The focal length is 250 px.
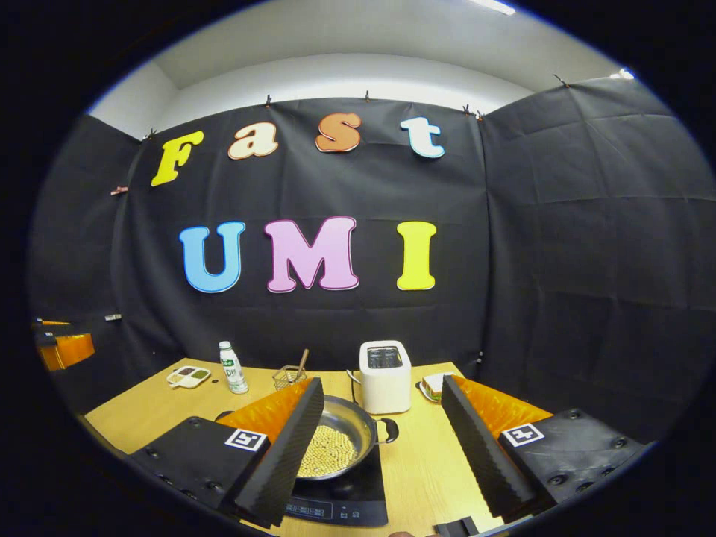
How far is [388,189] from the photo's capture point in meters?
0.982

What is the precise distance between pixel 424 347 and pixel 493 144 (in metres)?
1.238

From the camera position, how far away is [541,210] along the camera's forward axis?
2.389ft

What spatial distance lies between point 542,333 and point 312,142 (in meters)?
1.376

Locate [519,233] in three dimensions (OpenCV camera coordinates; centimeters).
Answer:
(69.5, -17.8, 84.9)

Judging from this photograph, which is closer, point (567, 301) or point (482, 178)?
point (567, 301)

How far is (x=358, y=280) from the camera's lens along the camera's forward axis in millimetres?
969

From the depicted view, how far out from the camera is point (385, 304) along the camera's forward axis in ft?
3.209

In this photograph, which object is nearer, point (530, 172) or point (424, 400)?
point (424, 400)

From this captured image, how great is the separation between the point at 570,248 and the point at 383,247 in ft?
2.500

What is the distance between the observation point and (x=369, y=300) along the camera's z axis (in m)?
0.974

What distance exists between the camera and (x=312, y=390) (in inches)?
4.64

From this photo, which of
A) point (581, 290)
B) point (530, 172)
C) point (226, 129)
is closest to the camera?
point (581, 290)

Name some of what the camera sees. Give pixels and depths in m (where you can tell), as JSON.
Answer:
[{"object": "divided dish", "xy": [189, 376]}, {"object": "white toaster", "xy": [385, 377], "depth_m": 0.505}, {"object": "pot", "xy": [337, 440], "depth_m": 0.363}, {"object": "induction cooktop", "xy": [348, 501]}]

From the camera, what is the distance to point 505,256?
3.035 ft

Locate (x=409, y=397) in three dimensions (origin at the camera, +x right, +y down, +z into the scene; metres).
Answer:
(0.125, 0.375, 0.517)

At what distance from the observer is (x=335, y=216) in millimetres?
962

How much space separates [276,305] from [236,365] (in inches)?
14.26
